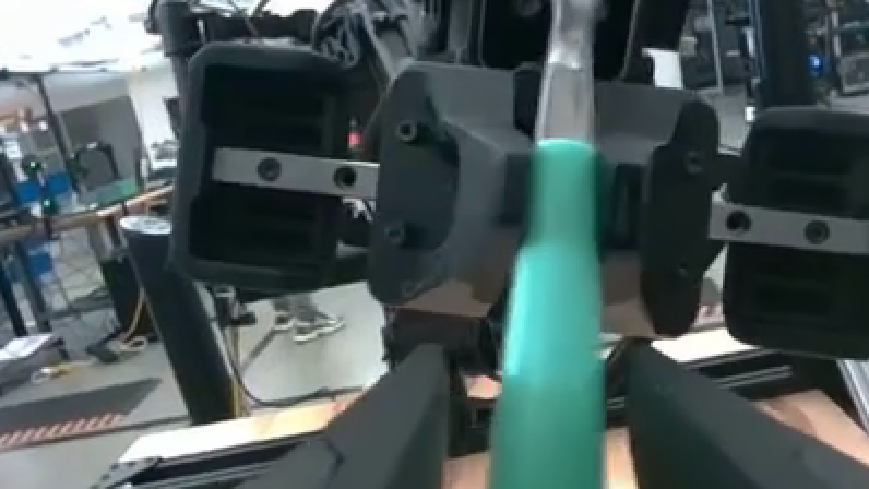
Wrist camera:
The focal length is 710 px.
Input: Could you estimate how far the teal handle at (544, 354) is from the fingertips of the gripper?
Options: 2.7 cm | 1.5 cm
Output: 1.5 cm
